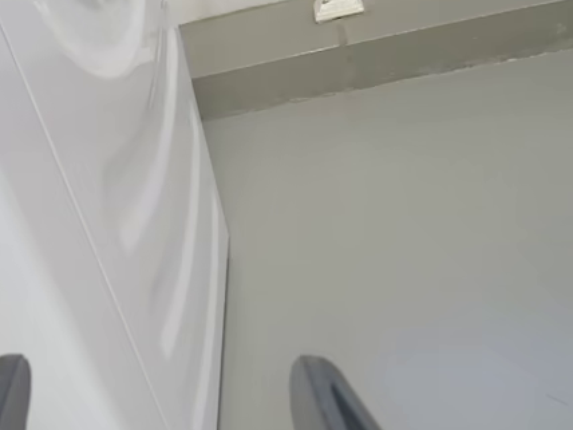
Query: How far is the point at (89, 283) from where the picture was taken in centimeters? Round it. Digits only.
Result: 29
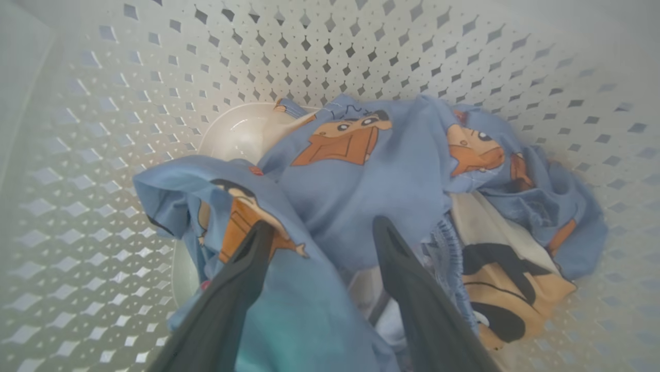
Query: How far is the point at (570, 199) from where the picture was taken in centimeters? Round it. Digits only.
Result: 12
